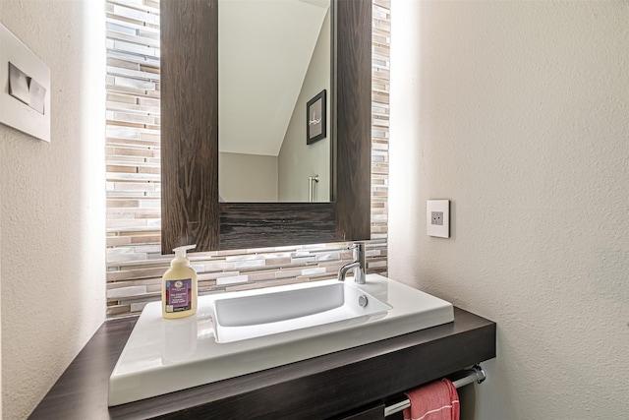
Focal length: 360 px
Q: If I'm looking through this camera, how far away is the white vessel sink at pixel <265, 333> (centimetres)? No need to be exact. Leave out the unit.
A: 87
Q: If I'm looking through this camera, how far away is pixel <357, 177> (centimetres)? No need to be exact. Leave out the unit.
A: 120
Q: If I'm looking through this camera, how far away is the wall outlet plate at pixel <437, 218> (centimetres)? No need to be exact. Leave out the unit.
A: 107
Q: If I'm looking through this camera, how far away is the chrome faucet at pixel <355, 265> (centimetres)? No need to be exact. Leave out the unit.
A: 111
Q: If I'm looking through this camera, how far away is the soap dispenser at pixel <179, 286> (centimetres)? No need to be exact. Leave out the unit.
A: 87
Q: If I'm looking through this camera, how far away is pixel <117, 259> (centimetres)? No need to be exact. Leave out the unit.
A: 95
